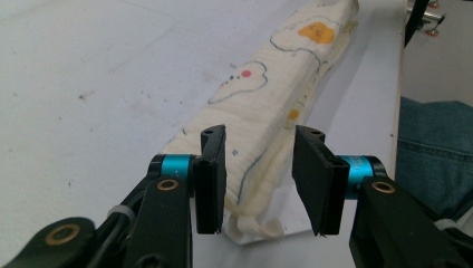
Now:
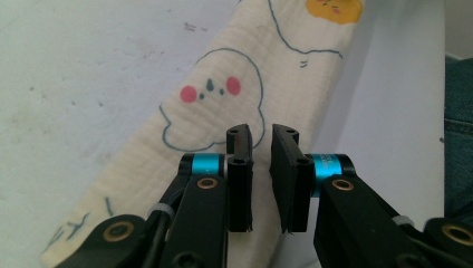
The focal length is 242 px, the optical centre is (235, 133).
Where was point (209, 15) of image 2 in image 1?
[245, 60]
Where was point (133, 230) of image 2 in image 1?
on the gripper
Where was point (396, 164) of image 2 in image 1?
[363, 147]
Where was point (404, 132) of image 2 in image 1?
[369, 131]
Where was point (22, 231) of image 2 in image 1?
[141, 159]
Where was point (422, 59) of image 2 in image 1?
[385, 92]
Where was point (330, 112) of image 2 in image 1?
[321, 116]
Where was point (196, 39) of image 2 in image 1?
[237, 73]
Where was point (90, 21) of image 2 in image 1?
[173, 60]
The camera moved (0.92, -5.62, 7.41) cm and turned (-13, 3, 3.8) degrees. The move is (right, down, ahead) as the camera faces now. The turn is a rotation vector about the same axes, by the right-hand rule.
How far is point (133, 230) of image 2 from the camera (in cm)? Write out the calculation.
Match in image 1: it moves with the camera, so can't triangulate
Depth ≈ 5.7 cm
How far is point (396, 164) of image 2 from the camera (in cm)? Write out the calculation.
Match in image 1: (363, 147)
Lens distortion: small
With the camera's turn undone = (363, 147) rotated by (13, -3, -3.8) degrees = (348, 84)
Disparity in y = 84 − 164 = -80 px
Pixels from centre = 84 − 133 = -49 px
Depth = (focal length × move down − pixels from centre × move ahead) ÷ disparity = (242 × (-5.62) − (-49) × 7.41) ÷ (-80) = (-1360.04 − (-363.09)) ÷ (-80) = -996.95 ÷ (-80) = 12.5 cm
